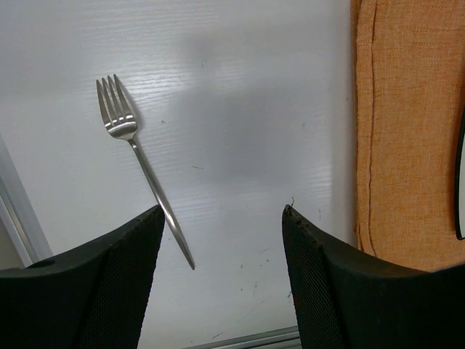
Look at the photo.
Need depth of the fork from the camera. (Unit: cm) Roughly is fine. Use a full sentence.
Relative to the camera, the fork sits at a depth of 26 centimetres.
How far forward, along the gripper's axis, is the cloth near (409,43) from the tips of the jaws? (Unit: cm) Roughly is fine. Use a full sentence.
Along the tool axis, the cloth sits beyond the tool tip by 18 centimetres.
What's the horizontal offset of the fork from the tool tip in this view? (Unit: cm) Roughly is fine. Use a full sentence.
Taken left-right from the claw, the fork is located 10 centimetres left.
Which way is the cloth from the fingertips, left or right, and how far? (Unit: cm) Roughly is fine. Use a full sentence.
With respect to the gripper tips, the lateral displacement of the cloth is 17 centimetres right.
